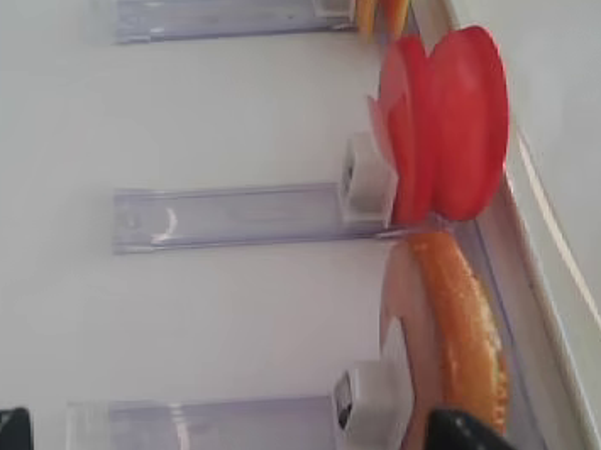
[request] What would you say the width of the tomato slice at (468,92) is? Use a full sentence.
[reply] Side to side, the width of the tomato slice at (468,92) is about 28 millimetres.
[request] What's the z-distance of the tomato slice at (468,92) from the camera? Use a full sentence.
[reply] The tomato slice at (468,92) lies at roughly 330 millimetres from the camera.
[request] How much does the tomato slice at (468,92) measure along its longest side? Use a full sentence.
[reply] The real-world length of the tomato slice at (468,92) comes to approximately 78 millimetres.
